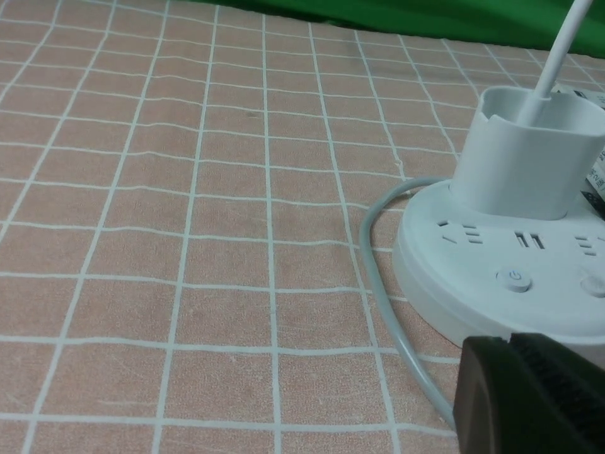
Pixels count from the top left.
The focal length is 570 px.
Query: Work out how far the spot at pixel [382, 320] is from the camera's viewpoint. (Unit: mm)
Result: 295
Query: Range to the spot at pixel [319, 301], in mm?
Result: 302
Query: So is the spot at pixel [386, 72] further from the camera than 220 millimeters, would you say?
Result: Yes
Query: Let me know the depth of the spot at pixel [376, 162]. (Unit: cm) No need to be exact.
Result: 42
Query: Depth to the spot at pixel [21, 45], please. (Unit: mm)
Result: 504
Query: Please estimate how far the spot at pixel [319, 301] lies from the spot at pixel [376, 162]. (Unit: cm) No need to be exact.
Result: 15
